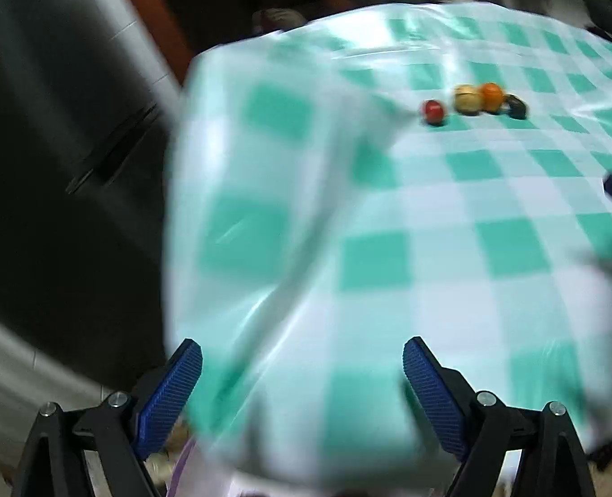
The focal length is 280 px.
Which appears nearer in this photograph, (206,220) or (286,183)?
(206,220)

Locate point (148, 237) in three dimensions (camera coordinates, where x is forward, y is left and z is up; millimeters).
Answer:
(472, 303, 25)

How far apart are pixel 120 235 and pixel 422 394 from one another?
499mm

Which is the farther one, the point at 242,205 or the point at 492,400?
the point at 242,205

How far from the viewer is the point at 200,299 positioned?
0.186 m

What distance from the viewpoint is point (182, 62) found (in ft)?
2.706

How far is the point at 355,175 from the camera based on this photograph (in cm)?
27.0

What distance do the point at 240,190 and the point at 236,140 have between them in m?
0.043

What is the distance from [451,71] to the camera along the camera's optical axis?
0.350 m

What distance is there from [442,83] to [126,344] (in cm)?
89.4

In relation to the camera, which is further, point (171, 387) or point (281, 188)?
point (281, 188)

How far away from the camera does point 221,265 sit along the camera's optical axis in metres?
0.193

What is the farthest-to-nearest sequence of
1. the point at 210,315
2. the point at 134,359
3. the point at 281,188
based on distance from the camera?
1. the point at 134,359
2. the point at 281,188
3. the point at 210,315

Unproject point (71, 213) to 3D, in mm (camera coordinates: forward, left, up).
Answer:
(344, 400, 69)

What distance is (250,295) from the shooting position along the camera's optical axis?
199mm

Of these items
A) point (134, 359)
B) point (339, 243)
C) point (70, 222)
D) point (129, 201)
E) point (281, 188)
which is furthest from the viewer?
point (134, 359)

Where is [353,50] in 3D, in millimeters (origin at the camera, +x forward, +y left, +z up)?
(396, -84, 355)

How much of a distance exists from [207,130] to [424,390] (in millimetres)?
224

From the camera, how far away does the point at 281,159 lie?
219 mm

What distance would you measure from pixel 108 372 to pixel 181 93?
101.5 cm

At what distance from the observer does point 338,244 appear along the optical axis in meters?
0.251

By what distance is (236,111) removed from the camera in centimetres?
20.6

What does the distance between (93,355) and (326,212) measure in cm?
75.3
